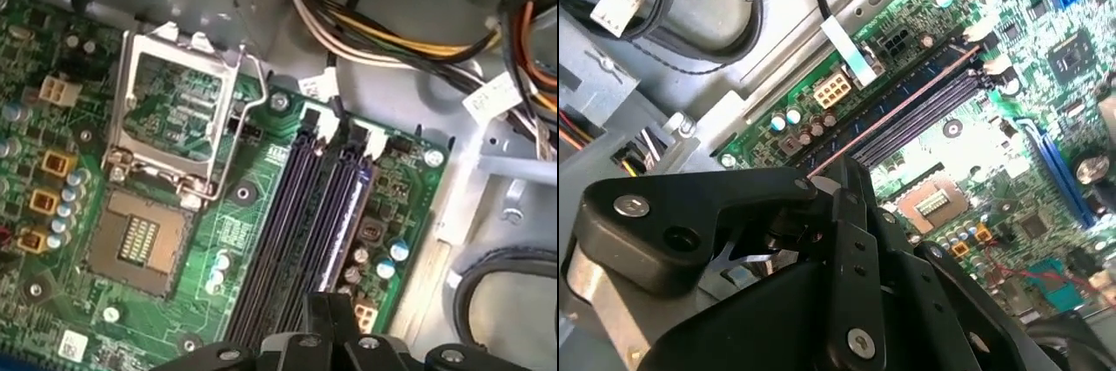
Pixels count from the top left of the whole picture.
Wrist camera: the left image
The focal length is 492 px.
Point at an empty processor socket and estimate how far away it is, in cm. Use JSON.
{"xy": [143, 232], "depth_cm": 22.0}
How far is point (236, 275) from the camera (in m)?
0.221
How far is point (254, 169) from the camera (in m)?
0.217
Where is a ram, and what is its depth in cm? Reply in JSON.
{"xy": [345, 222], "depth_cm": 19.6}
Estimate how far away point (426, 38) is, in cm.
22.1
